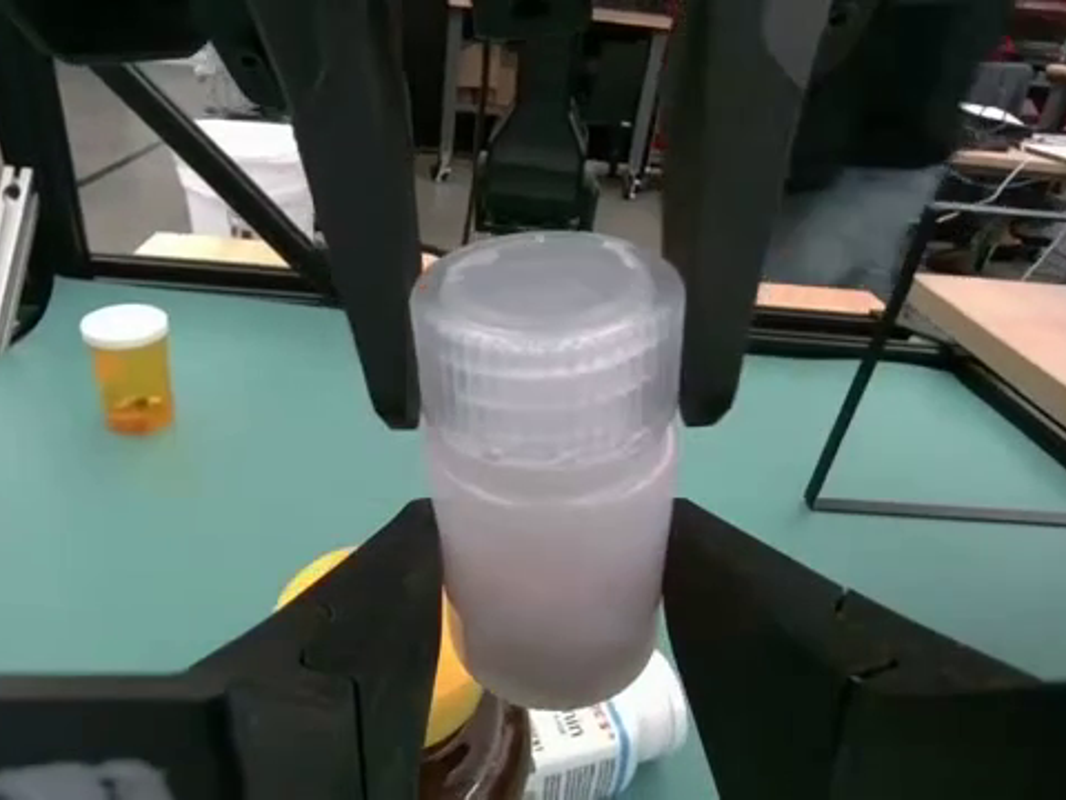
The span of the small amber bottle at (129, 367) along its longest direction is 7.5 cm.
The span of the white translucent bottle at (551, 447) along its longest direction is 6.5 cm.
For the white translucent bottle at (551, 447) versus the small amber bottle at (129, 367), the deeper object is the small amber bottle.
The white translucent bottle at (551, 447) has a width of 3.1 cm.
